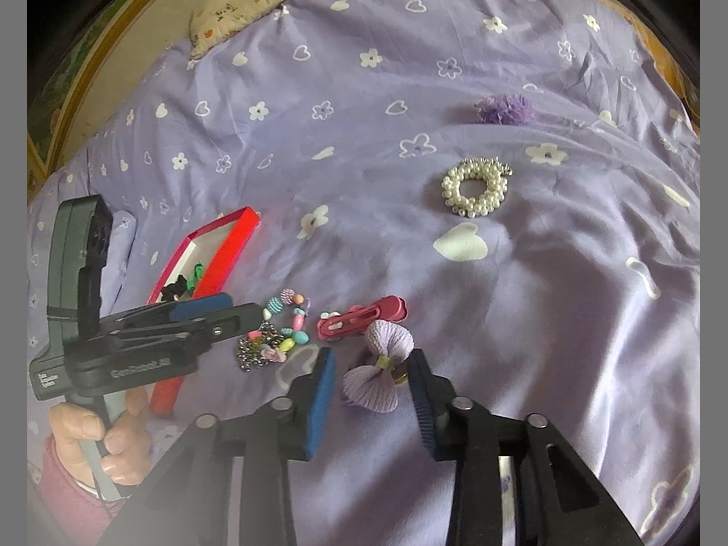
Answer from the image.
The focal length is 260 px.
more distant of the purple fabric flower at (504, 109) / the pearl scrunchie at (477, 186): the purple fabric flower
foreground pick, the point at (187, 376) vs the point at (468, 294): the point at (468, 294)
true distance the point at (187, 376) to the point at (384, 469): 21.6 centimeters
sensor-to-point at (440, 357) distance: 12.9 centimeters
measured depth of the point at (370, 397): 11.8 centimeters
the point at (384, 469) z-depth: 9.9 centimeters
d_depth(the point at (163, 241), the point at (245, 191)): 8.5 centimeters
